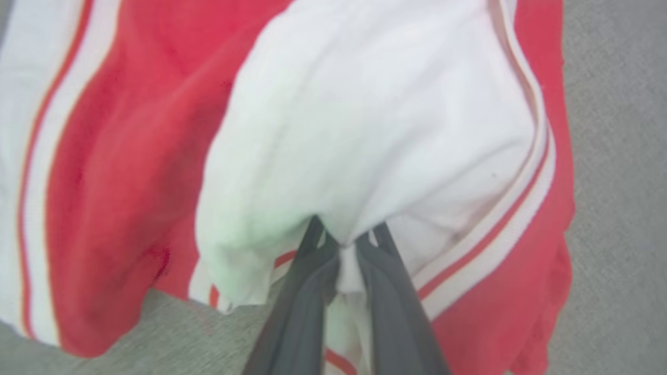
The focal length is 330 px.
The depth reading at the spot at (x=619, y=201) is 15.4cm.
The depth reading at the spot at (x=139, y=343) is 13.6cm.
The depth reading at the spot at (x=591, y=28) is 16.3cm.
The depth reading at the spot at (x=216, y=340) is 13.7cm.
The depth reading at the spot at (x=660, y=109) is 16.0cm.
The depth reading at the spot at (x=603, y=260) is 15.0cm.
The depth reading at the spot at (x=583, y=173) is 15.3cm.
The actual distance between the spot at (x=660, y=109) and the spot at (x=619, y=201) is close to 6.2cm.
